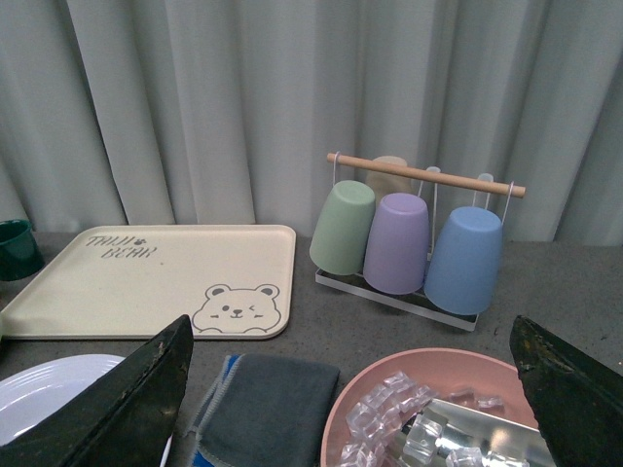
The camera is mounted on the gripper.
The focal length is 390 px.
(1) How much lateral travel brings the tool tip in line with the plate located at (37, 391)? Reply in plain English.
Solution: Seen from the wrist camera, the plate located at (37, 391) is offset from the fingertips by 0.297 m left.
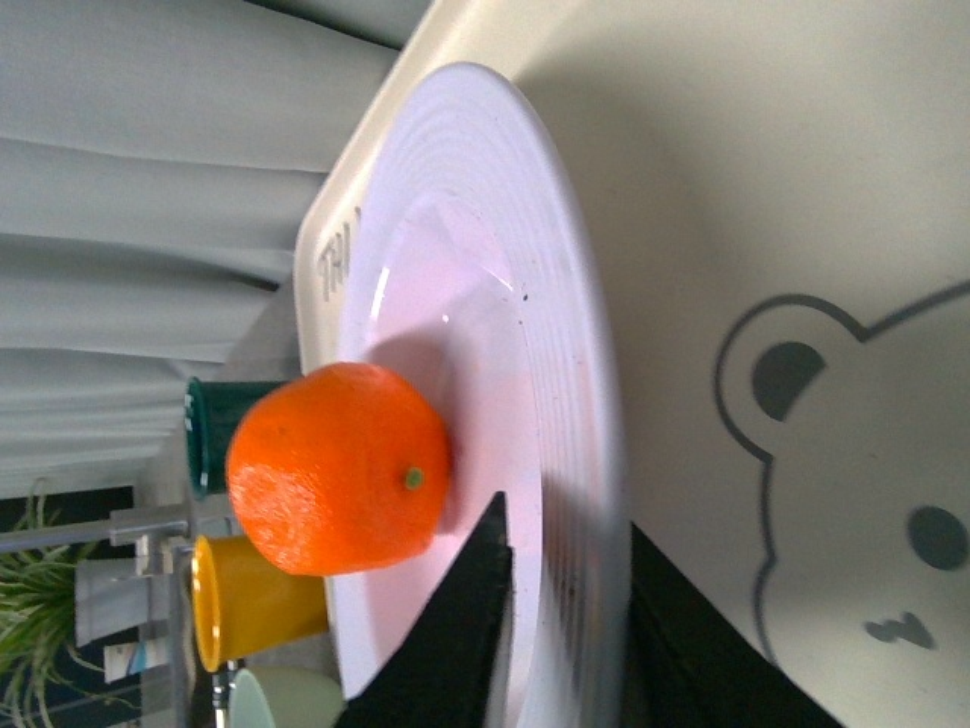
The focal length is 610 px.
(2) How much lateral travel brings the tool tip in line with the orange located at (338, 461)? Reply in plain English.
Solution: Seen from the wrist camera, the orange located at (338, 461) is offset from the fingertips by 0.049 m left.
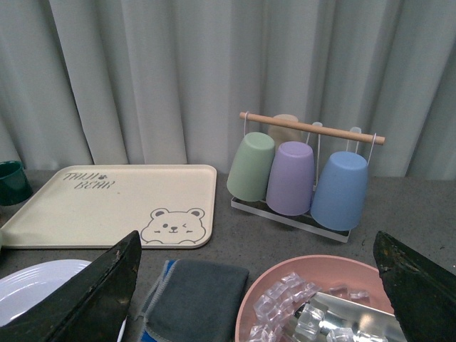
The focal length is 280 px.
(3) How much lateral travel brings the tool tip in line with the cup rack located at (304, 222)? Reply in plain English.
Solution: Seen from the wrist camera, the cup rack located at (304, 222) is offset from the fingertips by 0.129 m right.
